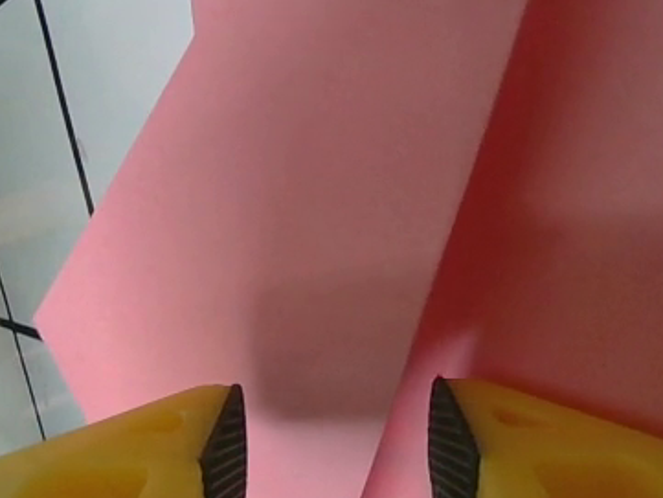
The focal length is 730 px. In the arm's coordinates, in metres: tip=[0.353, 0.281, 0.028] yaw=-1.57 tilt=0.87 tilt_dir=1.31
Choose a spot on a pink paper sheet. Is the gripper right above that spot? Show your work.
Pink paper sheet: at (283, 197)
Where the gripper would land: (387, 391)
Error right in the picture ≈ -0.018 m
Error up in the picture ≈ 0.024 m
Picture right, in the arm's axes = (cos(yaw), sin(yaw)) = (cos(-1.57), sin(-1.57)) = (0.001, -1.000)
Picture up, in the arm's axes = (-sin(yaw), cos(yaw)) = (1.000, 0.001)
Move = error right × picture right + error up × picture up = -0.018 × (0.001, -1.000) + 0.024 × (1.000, 0.001) = (0.024, 0.018) m
Target = tip + move = (0.353, 0.281) + (0.024, 0.018) = (0.377, 0.299) m
Length of the move = √(0.024² + 0.018²) = 0.030 m
Lined up (within 0.02 m)? 0.030 ≥ 0.02, so no
